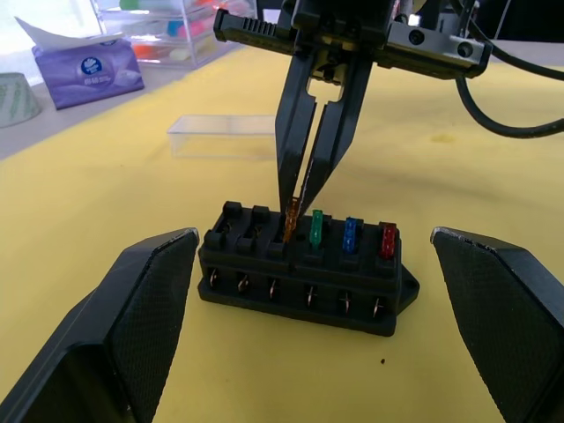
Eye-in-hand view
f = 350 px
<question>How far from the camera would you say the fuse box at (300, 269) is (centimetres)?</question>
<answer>15.4 cm.</answer>
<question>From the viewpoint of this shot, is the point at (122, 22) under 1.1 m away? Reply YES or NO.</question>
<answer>YES.</answer>
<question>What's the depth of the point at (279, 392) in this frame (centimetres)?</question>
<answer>13.5 cm.</answer>
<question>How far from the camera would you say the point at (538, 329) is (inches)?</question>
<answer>2.4 in.</answer>
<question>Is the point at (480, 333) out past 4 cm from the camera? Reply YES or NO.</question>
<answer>YES.</answer>
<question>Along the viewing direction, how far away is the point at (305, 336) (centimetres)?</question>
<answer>15.5 cm.</answer>
